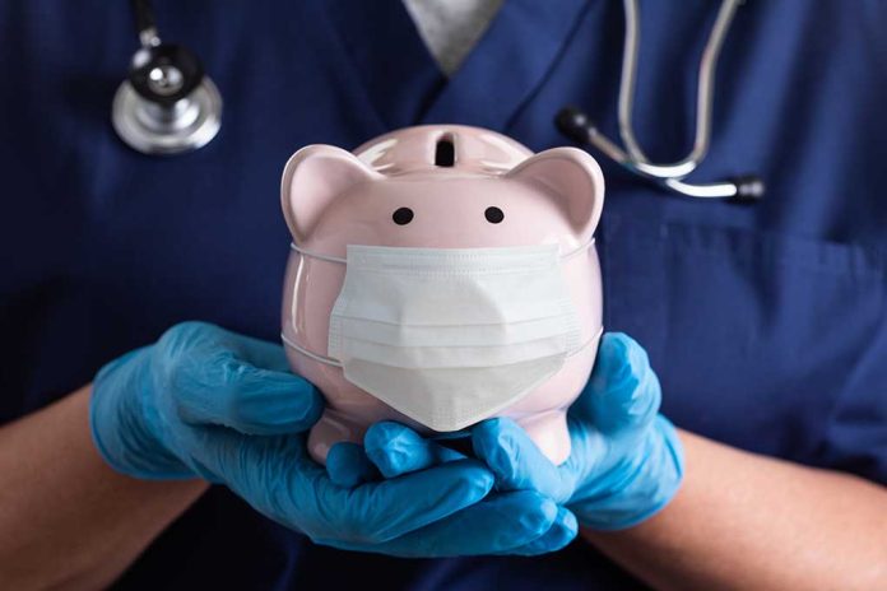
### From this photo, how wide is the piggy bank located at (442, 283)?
about 4.4 inches

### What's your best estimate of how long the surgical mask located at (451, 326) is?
about 4.3 inches

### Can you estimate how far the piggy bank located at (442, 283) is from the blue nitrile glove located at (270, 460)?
about 4.9 inches

